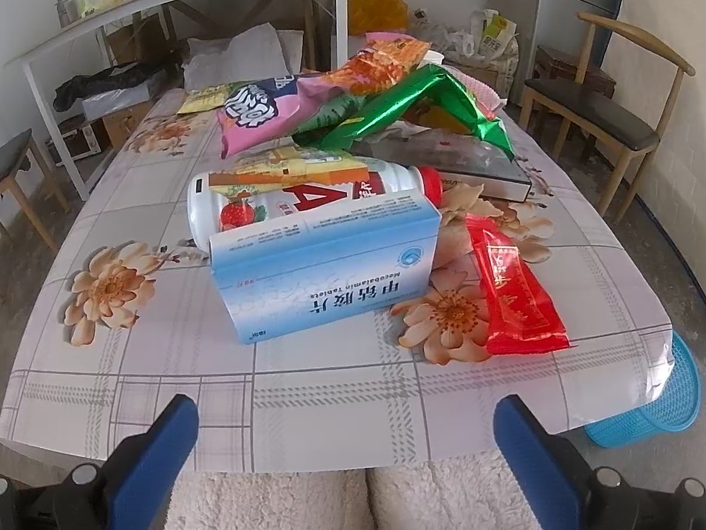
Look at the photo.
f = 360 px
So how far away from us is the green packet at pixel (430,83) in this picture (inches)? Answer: 8.4 inches
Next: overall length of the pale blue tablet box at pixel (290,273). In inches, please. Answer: 5.1 inches
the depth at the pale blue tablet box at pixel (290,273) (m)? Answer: 0.195 meters
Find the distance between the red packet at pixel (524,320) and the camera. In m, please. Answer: 0.217 meters
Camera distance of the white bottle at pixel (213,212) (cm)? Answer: 23.7 centimeters
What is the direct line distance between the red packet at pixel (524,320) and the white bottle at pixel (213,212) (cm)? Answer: 22.5 centimeters
